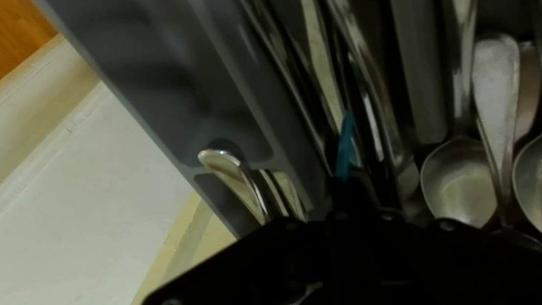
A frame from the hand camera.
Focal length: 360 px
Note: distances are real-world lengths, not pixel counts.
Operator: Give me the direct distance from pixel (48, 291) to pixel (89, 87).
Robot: around 77.4 cm
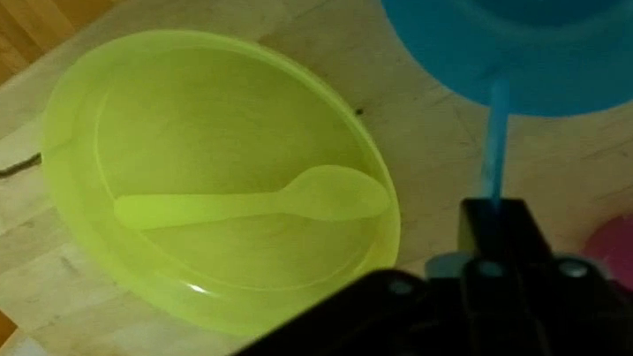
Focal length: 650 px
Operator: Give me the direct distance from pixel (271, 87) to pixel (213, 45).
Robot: around 3.2 cm
